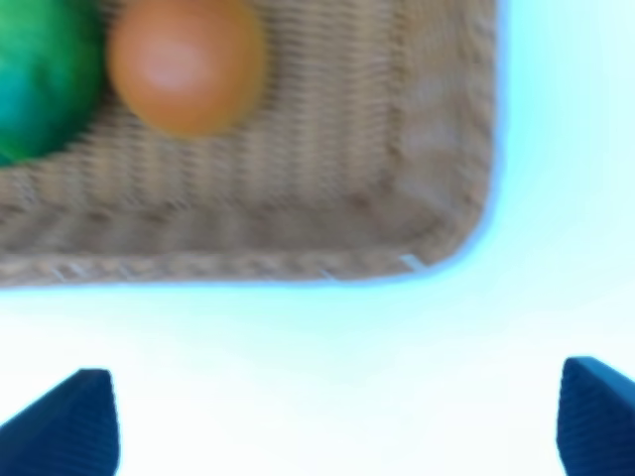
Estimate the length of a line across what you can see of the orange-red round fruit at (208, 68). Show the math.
True size: about 6.7 cm
Edges: (109, 68), (266, 68)
Size in the image = 266 - 109 = 157 px
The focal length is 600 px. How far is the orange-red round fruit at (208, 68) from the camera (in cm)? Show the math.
Depth = focal length * true size / size in the image = 600 * 6.7 / 157 = 25.6 cm
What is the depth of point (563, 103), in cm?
31.5
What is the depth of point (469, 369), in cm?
32.1
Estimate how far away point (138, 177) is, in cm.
30.0
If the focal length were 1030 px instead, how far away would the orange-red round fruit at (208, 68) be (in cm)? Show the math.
Depth = focal length * true size / size in the image = 1030 * 6.7 / 157 = 44.0 cm
